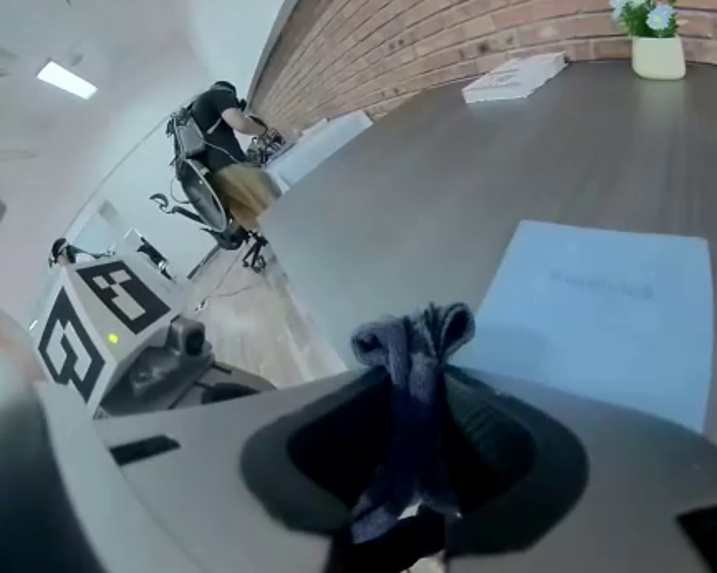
the spot at (x=287, y=73) depth value ... 59.4 inches
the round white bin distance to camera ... Not visible
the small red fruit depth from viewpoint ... Not in frame
the spot at (x=553, y=333) camera distance ... 4.9 inches
